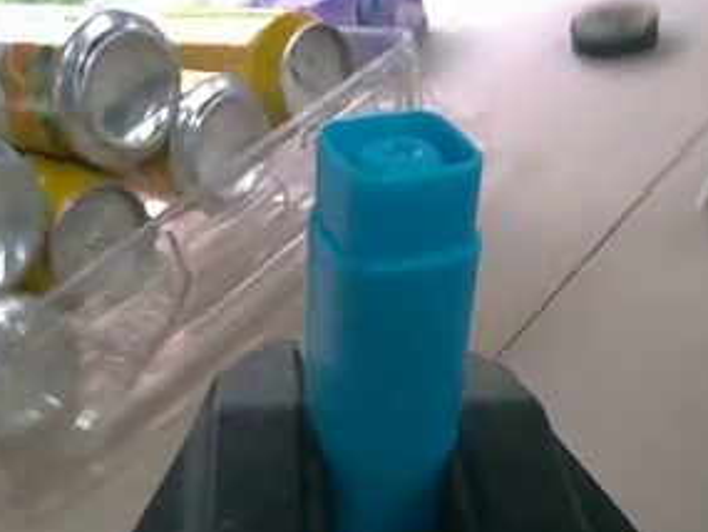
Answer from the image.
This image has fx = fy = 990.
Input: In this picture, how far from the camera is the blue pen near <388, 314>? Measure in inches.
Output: 2.6 inches
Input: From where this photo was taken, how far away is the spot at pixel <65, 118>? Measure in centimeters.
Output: 37.0 centimeters
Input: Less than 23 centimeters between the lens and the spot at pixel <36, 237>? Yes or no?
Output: no
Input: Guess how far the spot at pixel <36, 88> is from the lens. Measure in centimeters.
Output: 38.3 centimeters
